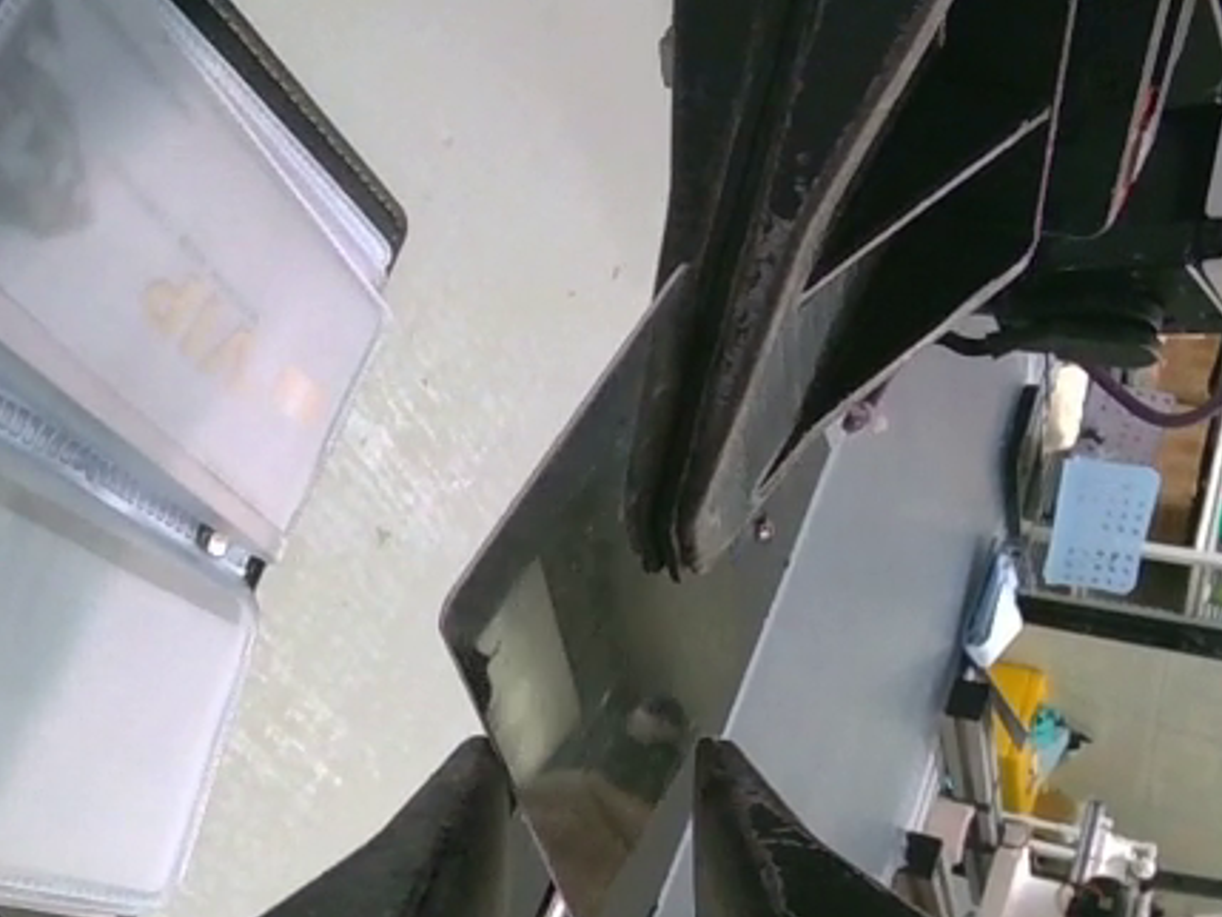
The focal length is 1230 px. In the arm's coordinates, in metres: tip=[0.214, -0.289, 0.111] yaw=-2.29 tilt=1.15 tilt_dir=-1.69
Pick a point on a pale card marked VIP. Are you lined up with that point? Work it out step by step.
Pale card marked VIP: at (166, 311)
Going straight down, the gripper lands at: (577, 752)
Offset right in the picture ≈ 0.025 m (as if seen from straight overhead; perspective puts the point's pixel left of the landing spot)
Offset up in the picture ≈ 0.047 m
Picture right, in the arm's axes = (cos(yaw), sin(yaw)) = (cos(-2.29), sin(-2.29)) = (-0.659, -0.752)
Picture up, in the arm's axes = (-sin(yaw), cos(yaw)) = (0.752, -0.659)
Move = offset right × picture right + offset up × picture up = 0.025 × (-0.659, -0.752) + 0.047 × (0.752, -0.659) = (0.019, -0.050) m
Target = tip + move = (0.214, -0.289) + (0.019, -0.050) = (0.233, -0.339) m
Distance to move = √(0.019² + (-0.050)²) = 0.053 m
Lined up (within 0.02 m)? 0.053 ≥ 0.02, so no
